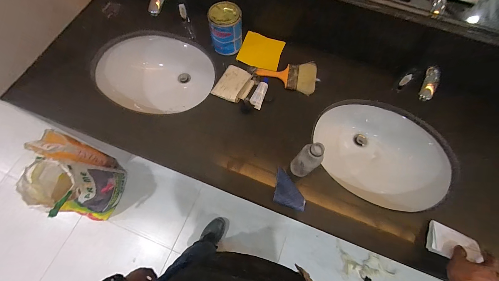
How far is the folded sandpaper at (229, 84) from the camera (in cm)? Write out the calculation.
Opposite edges: (245, 70), (225, 99)
Real size across the view ≈ 11.8 cm
Size in the image = √((245 − 225)² + (99 − 70)²) = 35 px
Focal length ≈ 220 px
Depth = focal length × real size ÷ size in the image = 220 × 11.8 ÷ 35 = 74.2 cm
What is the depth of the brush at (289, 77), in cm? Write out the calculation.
Opposite edges: (250, 71), (316, 64)
Real size across the view ≈ 22.2 cm
Size in the image = √((316 − 250)² + (71 − 64)²) = 66 px
Depth = focal length × real size ÷ size in the image = 220 × 22.2 ÷ 66 = 74.0 cm
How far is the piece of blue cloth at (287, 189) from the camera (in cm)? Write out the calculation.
Opposite edges: (279, 167), (302, 211)
Real size across the view ≈ 14.0 cm
Size in the image = √((302 − 279)² + (211 − 167)²) = 50 px
Depth = focal length × real size ÷ size in the image = 220 × 14.0 ÷ 50 = 61.6 cm
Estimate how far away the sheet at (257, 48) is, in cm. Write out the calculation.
Opposite edges: (241, 45), (280, 57)
Real size across the view ≈ 14.3 cm
Size in the image = √((280 − 241)² + (57 − 45)²) = 41 px
Depth = focal length × real size ÷ size in the image = 220 × 14.3 ÷ 41 = 76.7 cm
